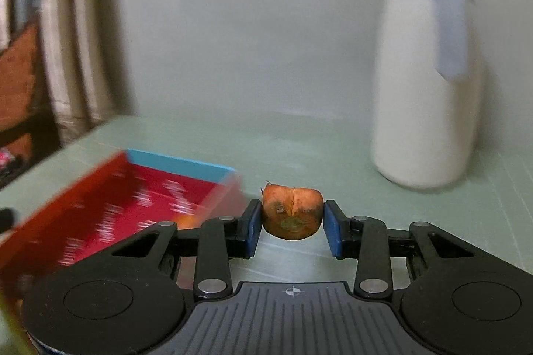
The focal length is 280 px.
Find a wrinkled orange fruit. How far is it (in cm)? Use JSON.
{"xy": [292, 211], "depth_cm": 12.0}
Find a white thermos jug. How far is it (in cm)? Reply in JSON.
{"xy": [426, 91], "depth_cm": 24.0}
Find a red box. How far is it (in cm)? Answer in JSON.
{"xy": [120, 210], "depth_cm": 27.4}
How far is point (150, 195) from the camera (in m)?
0.301
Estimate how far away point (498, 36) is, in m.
0.305
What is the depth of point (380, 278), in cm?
6.0
